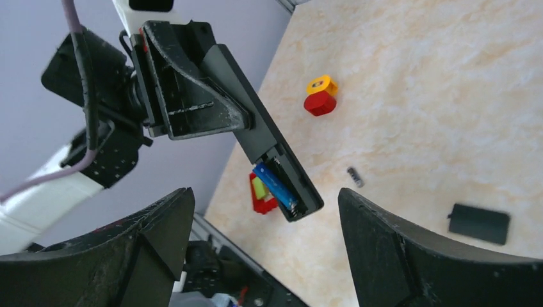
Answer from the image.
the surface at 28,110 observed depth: 22.5 in.
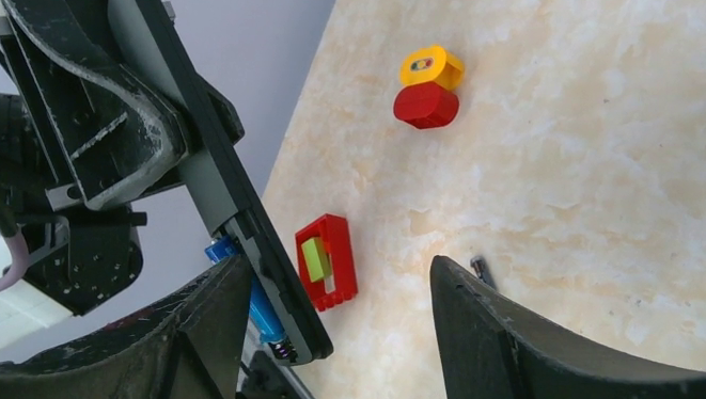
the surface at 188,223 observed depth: 29.6 in.
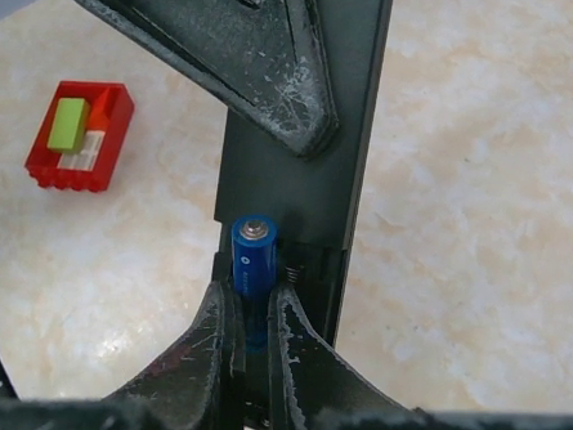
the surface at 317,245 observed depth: 5.5 in.
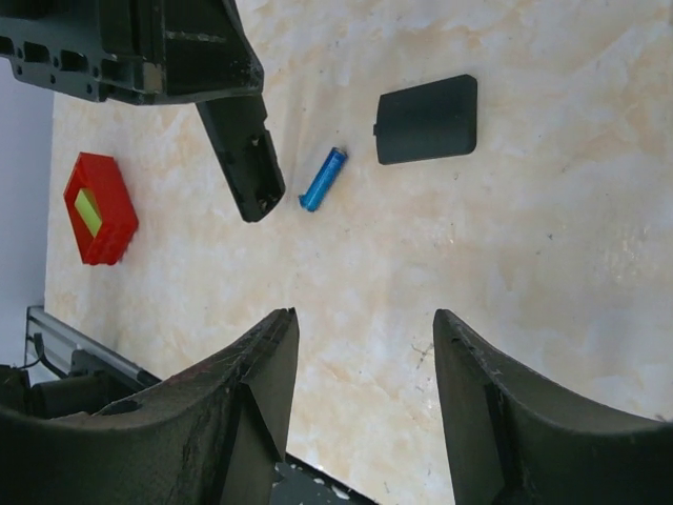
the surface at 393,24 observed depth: 9.9 in.
